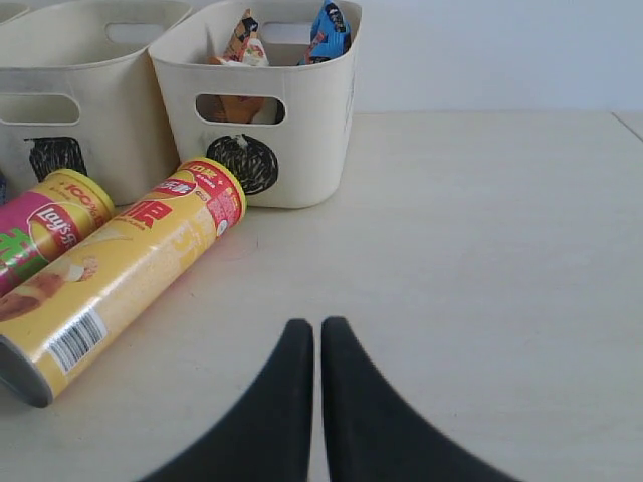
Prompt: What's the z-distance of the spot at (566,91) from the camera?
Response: 0.651m

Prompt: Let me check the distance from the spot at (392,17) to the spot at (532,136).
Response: 0.224m

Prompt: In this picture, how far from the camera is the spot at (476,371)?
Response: 0.329m

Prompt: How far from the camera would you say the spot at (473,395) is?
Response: 0.314m

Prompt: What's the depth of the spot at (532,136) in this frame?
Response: 0.610m

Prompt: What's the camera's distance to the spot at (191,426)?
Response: 0.300m

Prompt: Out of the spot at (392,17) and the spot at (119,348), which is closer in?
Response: the spot at (119,348)

